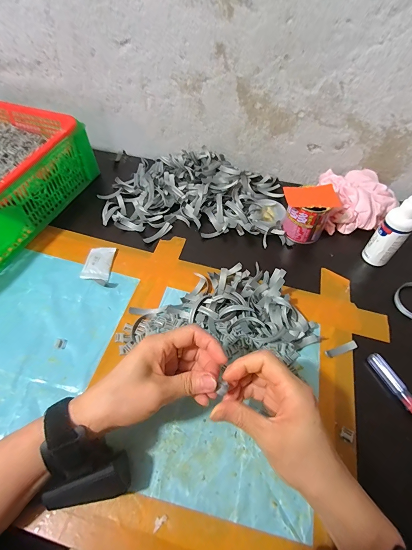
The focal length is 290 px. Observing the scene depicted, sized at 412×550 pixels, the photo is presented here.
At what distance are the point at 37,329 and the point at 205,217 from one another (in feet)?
1.019

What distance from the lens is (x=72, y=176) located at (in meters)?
0.536

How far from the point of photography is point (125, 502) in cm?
27.6

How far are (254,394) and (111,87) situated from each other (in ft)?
1.903

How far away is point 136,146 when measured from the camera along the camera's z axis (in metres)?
0.632

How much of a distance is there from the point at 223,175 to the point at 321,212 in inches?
7.91

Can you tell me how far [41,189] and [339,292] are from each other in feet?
1.646

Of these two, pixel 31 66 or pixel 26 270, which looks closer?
pixel 26 270

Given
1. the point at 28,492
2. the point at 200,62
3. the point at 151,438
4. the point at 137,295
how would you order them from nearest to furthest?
the point at 28,492 → the point at 151,438 → the point at 137,295 → the point at 200,62

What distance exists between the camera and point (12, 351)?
35.9 centimetres

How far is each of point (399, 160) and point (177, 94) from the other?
40.9cm

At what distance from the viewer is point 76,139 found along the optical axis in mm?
511

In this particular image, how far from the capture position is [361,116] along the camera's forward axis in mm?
466

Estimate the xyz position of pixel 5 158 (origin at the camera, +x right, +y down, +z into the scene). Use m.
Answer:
(-0.356, -0.207, 0.513)

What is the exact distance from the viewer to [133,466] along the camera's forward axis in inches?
11.53

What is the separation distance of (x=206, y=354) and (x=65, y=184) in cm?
42.7

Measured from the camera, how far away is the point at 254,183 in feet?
1.895

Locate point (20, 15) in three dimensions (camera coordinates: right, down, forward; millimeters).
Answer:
(-315, -442, 492)

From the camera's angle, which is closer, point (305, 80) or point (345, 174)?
point (305, 80)

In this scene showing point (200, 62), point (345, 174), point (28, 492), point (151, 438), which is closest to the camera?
point (28, 492)

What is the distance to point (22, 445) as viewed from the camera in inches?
9.53

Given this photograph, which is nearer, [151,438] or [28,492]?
[28,492]

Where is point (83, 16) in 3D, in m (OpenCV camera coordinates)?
(-0.198, -0.419, 0.467)
